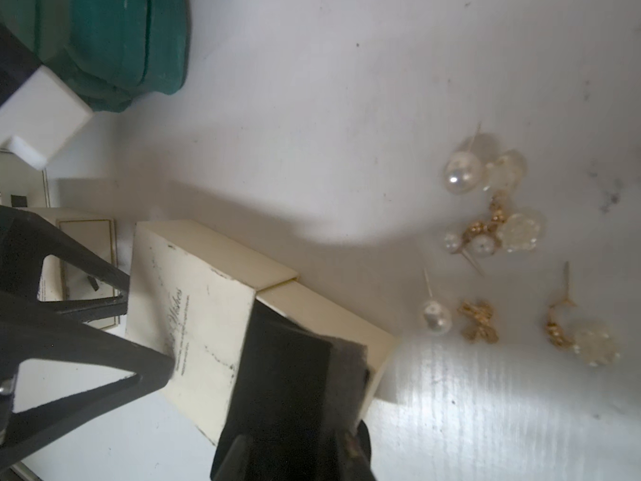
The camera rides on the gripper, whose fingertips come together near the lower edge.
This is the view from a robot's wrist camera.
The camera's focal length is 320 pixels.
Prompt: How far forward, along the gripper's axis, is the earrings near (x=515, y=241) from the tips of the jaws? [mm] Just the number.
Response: 35

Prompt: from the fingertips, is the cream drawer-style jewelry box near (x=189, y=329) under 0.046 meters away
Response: no

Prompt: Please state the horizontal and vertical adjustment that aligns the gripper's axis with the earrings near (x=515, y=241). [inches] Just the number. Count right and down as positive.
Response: 2.9, -2.0

